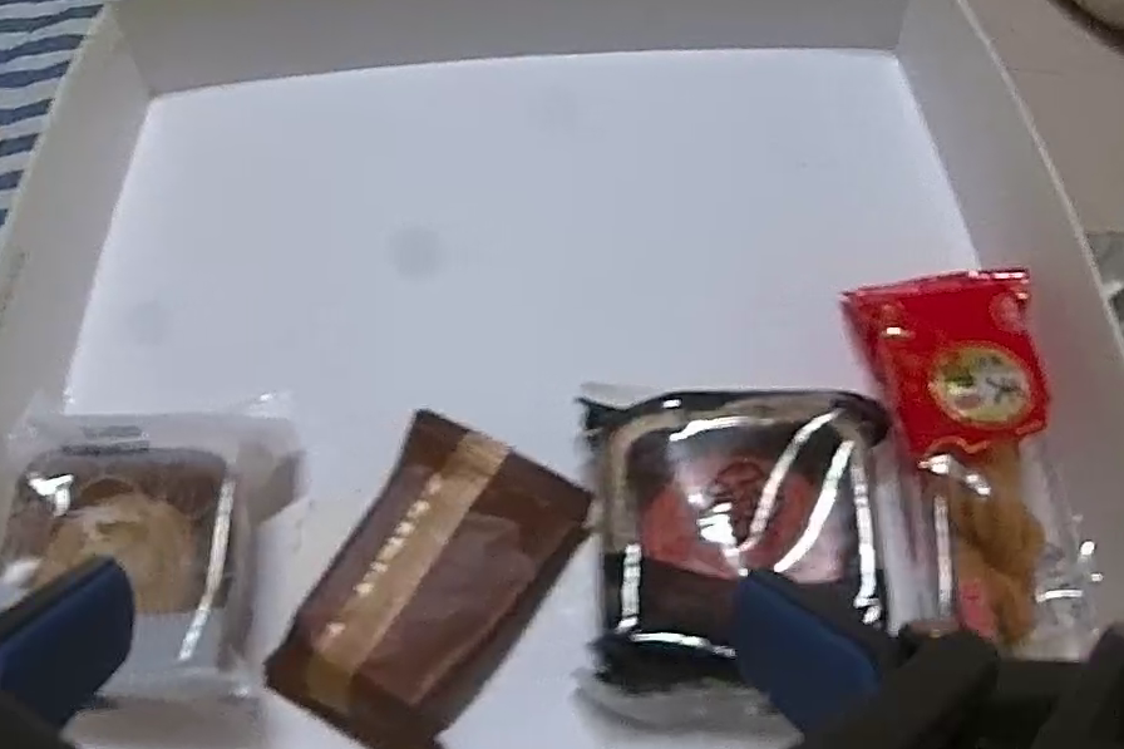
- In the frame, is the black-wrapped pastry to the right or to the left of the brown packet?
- Right.
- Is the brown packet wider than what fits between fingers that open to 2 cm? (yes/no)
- Yes.
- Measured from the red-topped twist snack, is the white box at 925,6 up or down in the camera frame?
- Up.
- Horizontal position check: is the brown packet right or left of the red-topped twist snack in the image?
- Left.
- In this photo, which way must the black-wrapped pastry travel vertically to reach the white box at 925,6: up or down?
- Up.
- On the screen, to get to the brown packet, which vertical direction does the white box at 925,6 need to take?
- Down.
